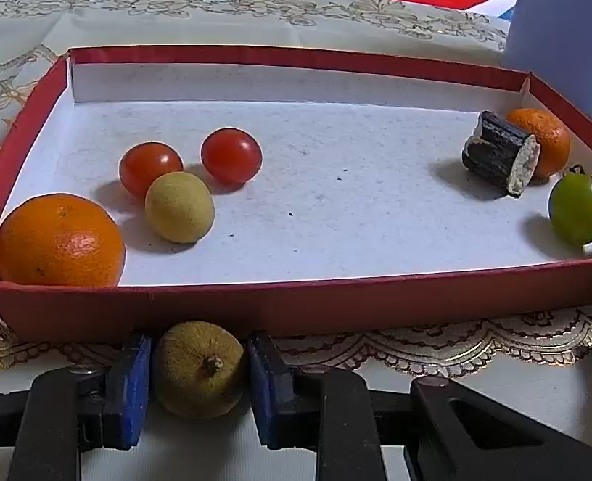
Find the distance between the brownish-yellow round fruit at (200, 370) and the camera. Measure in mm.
Approximately 136 mm.

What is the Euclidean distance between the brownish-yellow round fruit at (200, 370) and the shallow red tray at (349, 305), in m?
About 0.06 m, straight-line.

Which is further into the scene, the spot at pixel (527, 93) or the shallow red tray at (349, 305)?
The spot at pixel (527, 93) is more distant.

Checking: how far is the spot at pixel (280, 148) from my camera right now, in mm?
Somewhere near 289 mm.

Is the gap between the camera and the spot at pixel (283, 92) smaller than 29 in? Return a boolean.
true

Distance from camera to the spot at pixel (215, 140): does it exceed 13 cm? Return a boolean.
true

